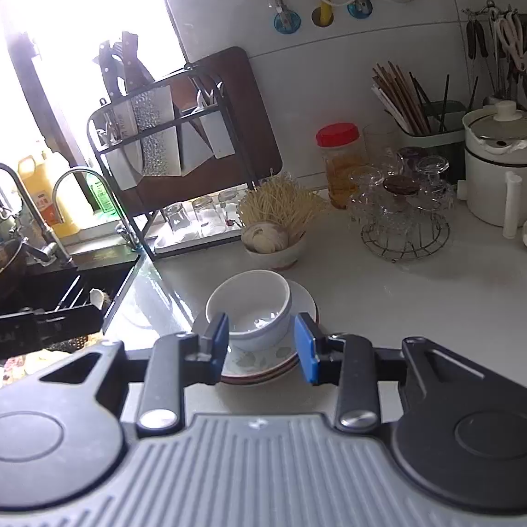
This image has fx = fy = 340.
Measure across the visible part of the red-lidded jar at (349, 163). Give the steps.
Physical size ≈ 9.0 cm
Edge pixels: (325, 169), (366, 160)
Apparent size = √((366 − 325)² + (169 − 160)²) = 42 px
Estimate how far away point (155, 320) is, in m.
0.613
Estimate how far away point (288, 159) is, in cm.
79.0
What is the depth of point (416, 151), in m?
0.570
